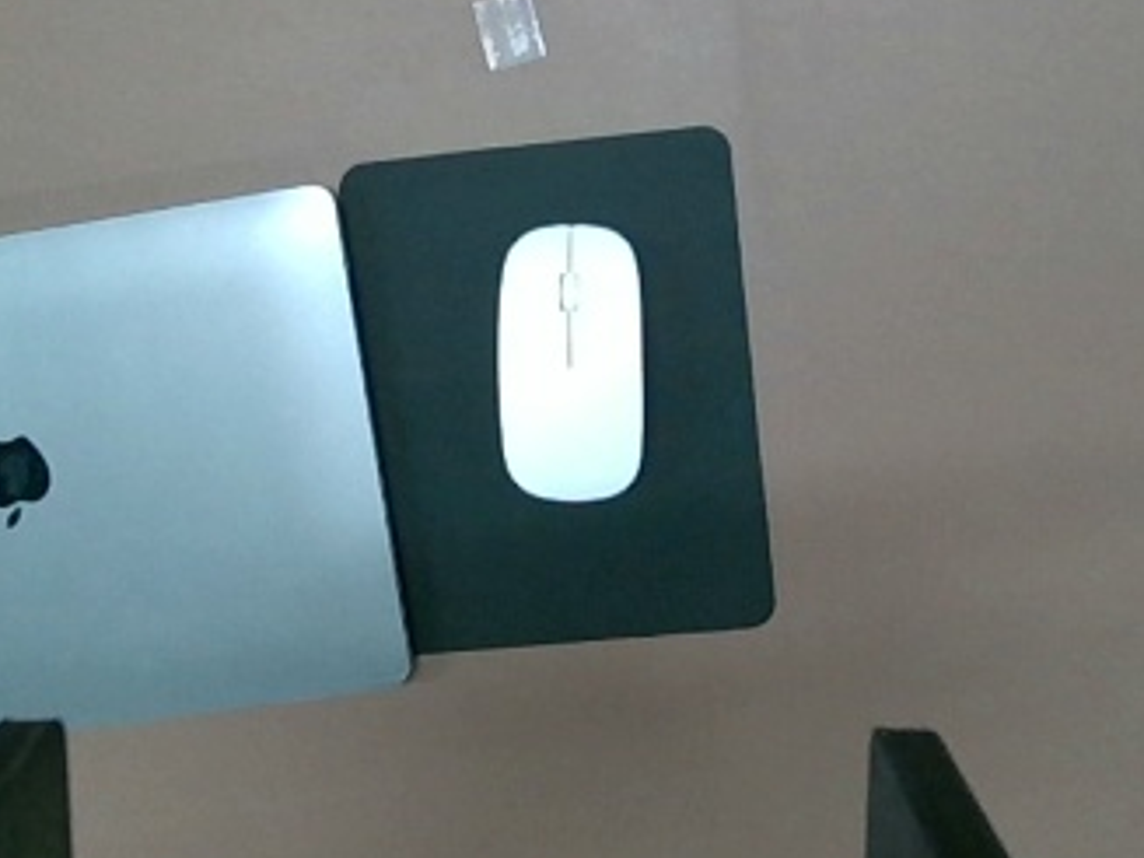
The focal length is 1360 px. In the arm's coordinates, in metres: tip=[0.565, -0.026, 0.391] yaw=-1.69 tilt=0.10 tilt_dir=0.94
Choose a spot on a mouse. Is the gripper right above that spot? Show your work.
Mouse: at (572, 362)
Spot straight below the gripper: (616, 359)
Gap right in the image ≈ -0.018 m
Gap up in the image ≈ -0.001 m
Image right, in the arm's axes = (cos(yaw), sin(yaw)) = (cos(-1.69), sin(-1.69)) = (-0.119, -0.993)
Image up, in the arm's axes = (-sin(yaw), cos(yaw)) = (0.993, -0.119)
Move = gap right * image right + gap up * image up = -0.018 * (-0.119, -0.993) + (-0.001) * (0.993, -0.119) = (0.001, 0.018) m
Goal = tip + move = (0.565, -0.026) + (0.001, 0.018) = (0.566, -0.008) m
Length of the move = sqrt(0.001^2 + 0.018^2) = 0.018 m
Lined up (within 0.02 m)? 0.018 < 0.02, so yes
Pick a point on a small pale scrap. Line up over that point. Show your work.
Small pale scrap: at (512, 29)
Spot straight below the gripper: (616, 359)
Gap right in the image ≈ -0.040 m
Gap up in the image ≈ 0.135 m
Image right, in the arm's axes = (cos(yaw), sin(yaw)) = (cos(-1.69), sin(-1.69)) = (-0.119, -0.993)
Image up, in the arm's axes = (-sin(yaw), cos(yaw)) = (0.993, -0.119)
Move = gap right * image right + gap up * image up = -0.040 * (-0.119, -0.993) + 0.135 * (0.993, -0.119) = (0.139, 0.024) m
Goal = tip + move = (0.565, -0.026) + (0.139, 0.024) = (0.704, -0.002) m
Length of the move = sqrt(0.139^2 + 0.024^2) = 0.141 m
Lined up before moving (within 0.02 m)? 0.141 >= 0.02, so no
